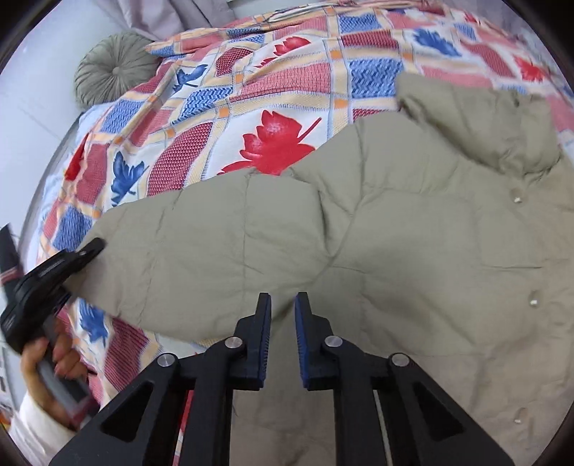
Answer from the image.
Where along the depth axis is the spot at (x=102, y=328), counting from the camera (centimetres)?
26.6 centimetres

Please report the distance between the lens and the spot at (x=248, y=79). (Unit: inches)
11.5 inches

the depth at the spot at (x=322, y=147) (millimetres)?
201 millimetres

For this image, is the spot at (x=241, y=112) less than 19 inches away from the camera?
yes

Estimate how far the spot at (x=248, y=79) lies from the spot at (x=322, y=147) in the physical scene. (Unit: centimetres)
22.5 centimetres

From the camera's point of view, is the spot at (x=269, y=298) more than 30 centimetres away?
no

